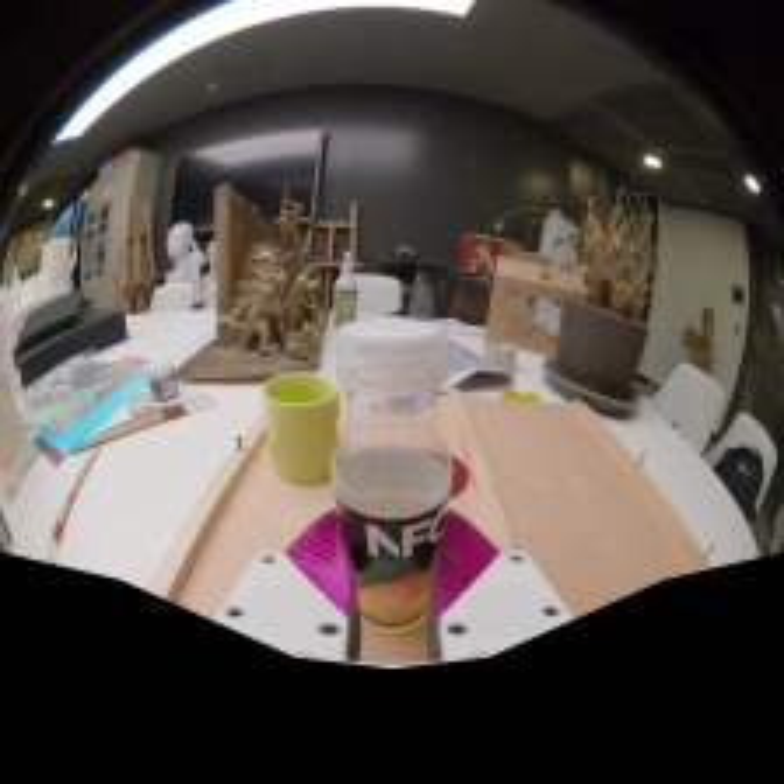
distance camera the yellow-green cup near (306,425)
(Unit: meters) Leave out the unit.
0.273

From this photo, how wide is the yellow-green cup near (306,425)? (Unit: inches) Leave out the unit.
2.6

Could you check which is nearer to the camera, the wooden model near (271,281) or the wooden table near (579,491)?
wooden table

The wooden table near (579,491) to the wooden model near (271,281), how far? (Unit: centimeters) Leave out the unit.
61.2

